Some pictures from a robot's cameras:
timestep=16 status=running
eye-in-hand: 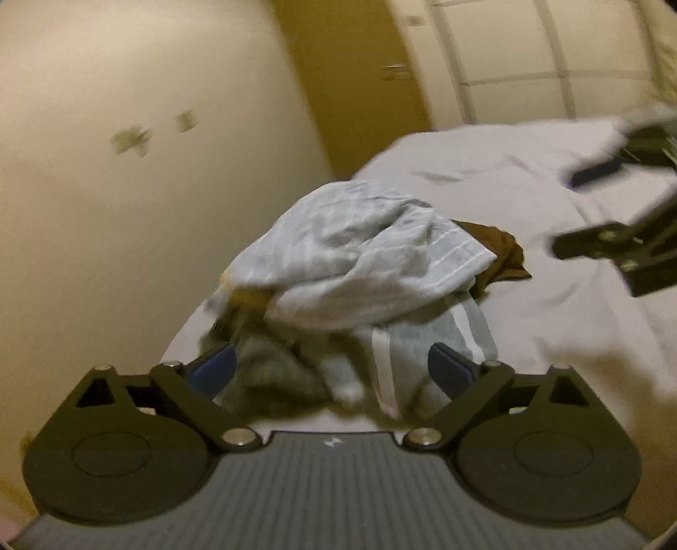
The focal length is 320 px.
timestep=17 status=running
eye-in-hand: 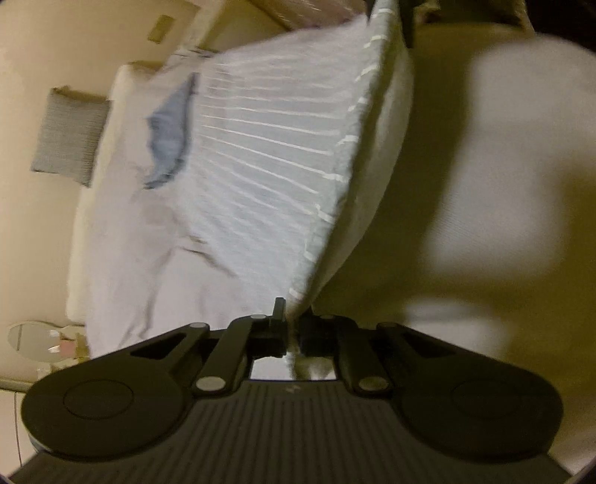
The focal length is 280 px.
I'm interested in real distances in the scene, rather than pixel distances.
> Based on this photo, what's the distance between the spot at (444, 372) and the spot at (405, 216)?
16.8 cm
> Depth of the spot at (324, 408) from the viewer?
5.4 cm
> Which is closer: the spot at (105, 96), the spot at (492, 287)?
the spot at (492, 287)
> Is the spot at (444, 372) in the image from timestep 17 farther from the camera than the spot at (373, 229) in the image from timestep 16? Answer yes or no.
no
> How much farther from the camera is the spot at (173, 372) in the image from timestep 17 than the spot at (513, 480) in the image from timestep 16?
2.1 cm
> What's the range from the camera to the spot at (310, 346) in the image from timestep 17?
10.2 cm
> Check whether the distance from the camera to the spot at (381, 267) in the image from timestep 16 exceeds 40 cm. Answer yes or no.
no
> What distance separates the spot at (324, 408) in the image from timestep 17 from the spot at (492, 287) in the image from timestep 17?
16.5 cm
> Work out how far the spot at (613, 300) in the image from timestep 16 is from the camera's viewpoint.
21.8 cm
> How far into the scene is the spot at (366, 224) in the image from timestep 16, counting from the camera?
24.9 cm
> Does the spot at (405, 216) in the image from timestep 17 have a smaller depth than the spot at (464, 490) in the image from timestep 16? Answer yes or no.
no
